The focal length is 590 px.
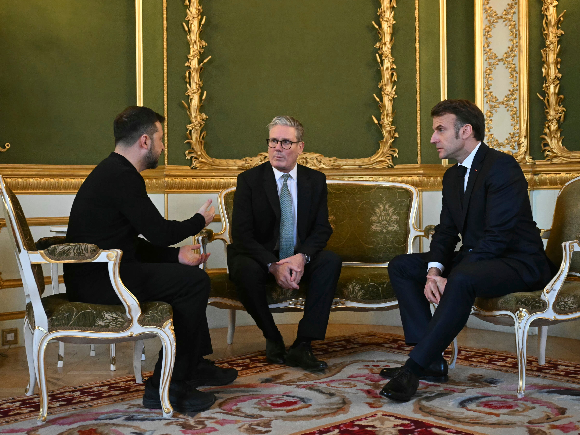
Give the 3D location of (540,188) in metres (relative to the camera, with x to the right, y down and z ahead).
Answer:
(1.75, -0.20, 4.10)

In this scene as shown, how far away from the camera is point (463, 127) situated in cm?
284

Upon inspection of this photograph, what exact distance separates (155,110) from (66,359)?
1.77 m

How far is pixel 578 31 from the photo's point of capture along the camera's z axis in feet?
13.0

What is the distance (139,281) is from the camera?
2365mm

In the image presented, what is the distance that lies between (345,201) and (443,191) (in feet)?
3.07

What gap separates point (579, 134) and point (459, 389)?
7.33 ft

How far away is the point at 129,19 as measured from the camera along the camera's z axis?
414 centimetres

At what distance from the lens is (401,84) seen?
4401mm

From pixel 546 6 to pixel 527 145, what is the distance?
96 centimetres

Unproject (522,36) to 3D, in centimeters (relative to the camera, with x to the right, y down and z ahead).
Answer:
(163, -127, 410)

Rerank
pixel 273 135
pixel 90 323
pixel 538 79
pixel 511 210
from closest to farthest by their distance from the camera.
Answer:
pixel 90 323 < pixel 511 210 < pixel 273 135 < pixel 538 79

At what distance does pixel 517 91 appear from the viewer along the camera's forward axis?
413 centimetres

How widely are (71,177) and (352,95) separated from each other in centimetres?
211

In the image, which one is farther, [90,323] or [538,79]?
[538,79]

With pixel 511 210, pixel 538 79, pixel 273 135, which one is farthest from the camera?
pixel 538 79

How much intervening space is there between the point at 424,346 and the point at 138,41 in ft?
9.54

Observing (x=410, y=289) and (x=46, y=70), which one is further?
(x=46, y=70)

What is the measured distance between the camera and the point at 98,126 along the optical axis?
4.05 meters

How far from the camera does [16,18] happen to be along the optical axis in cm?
372

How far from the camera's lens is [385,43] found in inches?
172

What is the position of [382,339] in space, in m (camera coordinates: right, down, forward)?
(0.60, 0.79, 3.81)
